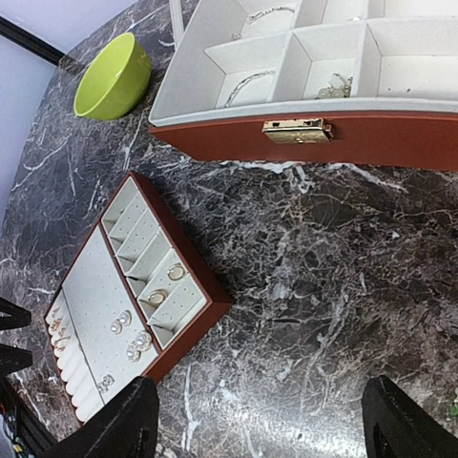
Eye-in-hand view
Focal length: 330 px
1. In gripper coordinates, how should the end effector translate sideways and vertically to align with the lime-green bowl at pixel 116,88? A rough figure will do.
15cm left, then 9cm up
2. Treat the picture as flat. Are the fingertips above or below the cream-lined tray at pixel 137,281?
Below
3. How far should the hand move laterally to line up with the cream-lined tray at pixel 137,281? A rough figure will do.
10cm left
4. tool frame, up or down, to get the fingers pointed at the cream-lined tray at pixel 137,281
Down
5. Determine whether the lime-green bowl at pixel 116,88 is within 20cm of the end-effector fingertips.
No
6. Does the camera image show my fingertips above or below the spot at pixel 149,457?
Above
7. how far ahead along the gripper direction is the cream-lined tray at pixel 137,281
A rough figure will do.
14cm
